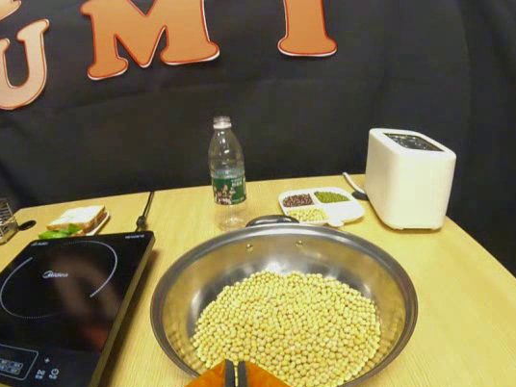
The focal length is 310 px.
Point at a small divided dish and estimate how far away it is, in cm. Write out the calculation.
Pixel: (300, 202)
Opposite edges: (280, 206), (361, 206)
Span in pixels = 361 - 280 = 81 px
Real span: about 16.7 cm
Depth = focal length * real span / span in pixels = 310 * 16.7 / 81 = 63.9 cm
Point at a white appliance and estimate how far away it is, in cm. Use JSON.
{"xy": [407, 186], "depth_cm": 45.4}
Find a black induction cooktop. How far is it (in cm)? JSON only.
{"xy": [31, 337], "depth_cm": 25.3}
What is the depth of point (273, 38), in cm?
67.3
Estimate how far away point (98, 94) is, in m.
0.705
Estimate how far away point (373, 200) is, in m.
0.585
